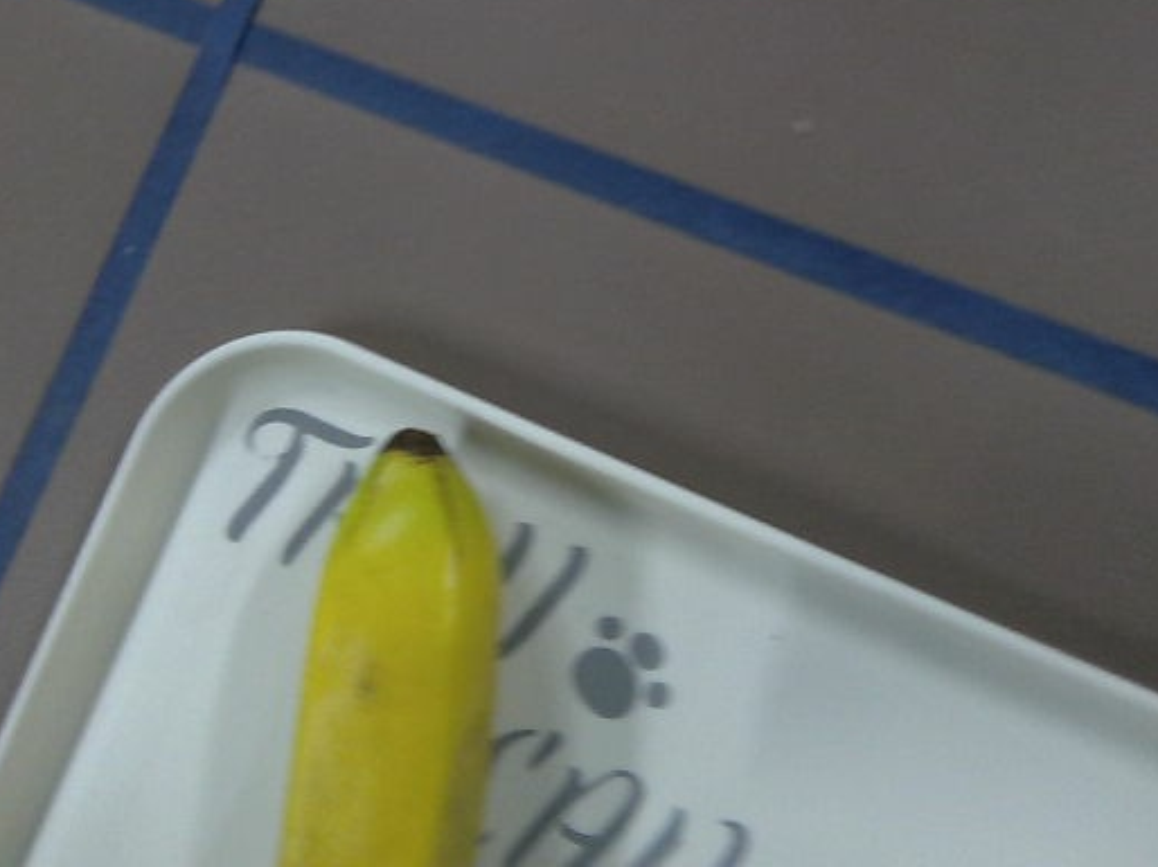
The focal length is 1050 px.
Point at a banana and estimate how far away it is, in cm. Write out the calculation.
Position in the image: (399, 687)
Edges: (310, 643), (493, 665)
Span in the image = sqrt((493 - 310)^2 + (665 - 643)^2) = 184 px
Physical span ≈ 3.3 cm
Depth = focal length * physical span / span in the image = 1050 * 3.3 / 184 = 18.8 cm
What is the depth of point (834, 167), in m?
0.211
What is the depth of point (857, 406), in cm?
20.6
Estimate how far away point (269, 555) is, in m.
0.220
